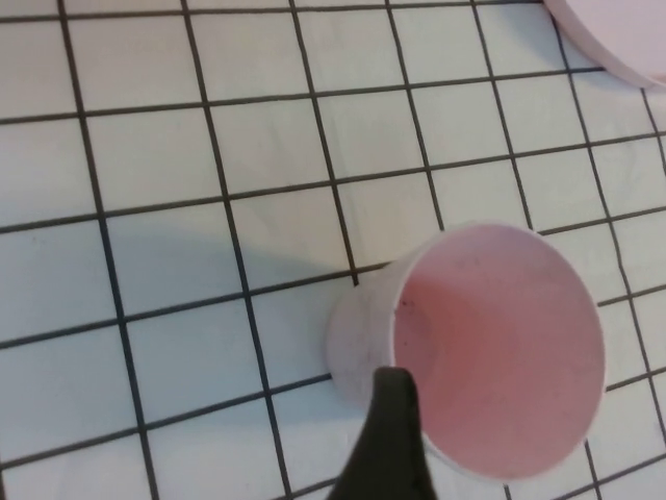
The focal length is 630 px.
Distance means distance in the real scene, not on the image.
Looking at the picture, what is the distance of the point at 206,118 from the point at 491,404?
170 millimetres

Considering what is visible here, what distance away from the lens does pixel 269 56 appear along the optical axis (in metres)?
0.30

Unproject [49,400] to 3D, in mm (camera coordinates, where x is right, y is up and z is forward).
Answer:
(-107, -54, 239)

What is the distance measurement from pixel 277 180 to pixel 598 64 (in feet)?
0.68

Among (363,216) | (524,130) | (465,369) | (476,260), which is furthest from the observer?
(524,130)

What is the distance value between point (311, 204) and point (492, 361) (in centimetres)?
10.6

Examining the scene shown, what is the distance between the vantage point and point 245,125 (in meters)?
0.29

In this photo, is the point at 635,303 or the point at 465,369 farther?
the point at 635,303

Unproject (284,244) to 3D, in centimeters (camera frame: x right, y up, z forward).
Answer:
(-2.3, 0.5, 28.3)

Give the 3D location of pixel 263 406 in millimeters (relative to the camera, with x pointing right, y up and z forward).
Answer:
(-30, -64, 268)

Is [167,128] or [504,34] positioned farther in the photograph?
[504,34]

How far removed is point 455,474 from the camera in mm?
78

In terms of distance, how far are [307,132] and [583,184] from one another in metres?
0.16

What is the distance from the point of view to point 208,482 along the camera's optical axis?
255mm

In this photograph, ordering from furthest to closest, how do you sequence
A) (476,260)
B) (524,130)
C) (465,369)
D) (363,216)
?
(524,130) > (363,216) > (465,369) > (476,260)

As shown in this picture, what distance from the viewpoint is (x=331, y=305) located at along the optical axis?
0.935ft

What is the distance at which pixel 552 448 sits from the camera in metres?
0.20

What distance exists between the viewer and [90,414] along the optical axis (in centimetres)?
24.3

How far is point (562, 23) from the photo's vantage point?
351mm

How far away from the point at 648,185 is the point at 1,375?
0.34 meters

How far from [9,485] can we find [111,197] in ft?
0.38

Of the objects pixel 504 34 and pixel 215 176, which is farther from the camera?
pixel 504 34

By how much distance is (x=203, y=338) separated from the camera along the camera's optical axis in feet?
0.86
